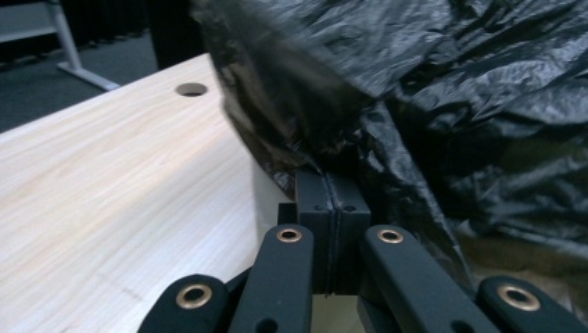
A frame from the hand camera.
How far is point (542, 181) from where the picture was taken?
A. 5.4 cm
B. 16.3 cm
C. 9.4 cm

C

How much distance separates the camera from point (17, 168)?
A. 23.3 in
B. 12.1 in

B

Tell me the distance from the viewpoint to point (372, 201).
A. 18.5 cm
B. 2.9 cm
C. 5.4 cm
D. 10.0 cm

D

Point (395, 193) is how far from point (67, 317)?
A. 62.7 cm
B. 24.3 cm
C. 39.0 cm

B

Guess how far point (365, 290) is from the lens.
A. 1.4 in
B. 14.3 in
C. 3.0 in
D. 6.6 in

C

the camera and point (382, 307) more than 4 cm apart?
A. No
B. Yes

B

